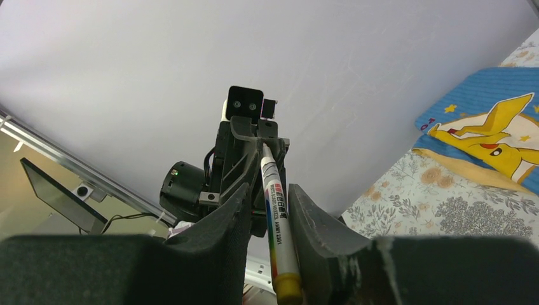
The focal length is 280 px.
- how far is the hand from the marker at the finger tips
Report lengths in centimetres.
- 5.7cm
